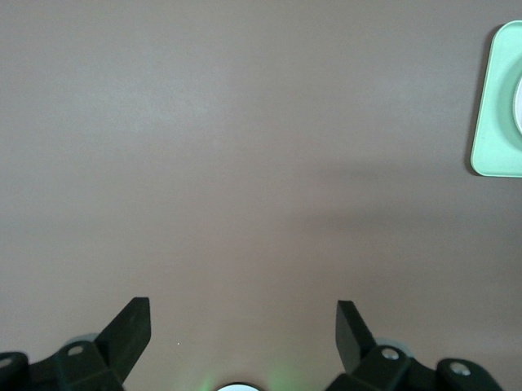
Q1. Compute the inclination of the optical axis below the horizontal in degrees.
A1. about 80 degrees

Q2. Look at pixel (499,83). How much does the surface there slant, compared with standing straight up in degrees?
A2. about 90 degrees

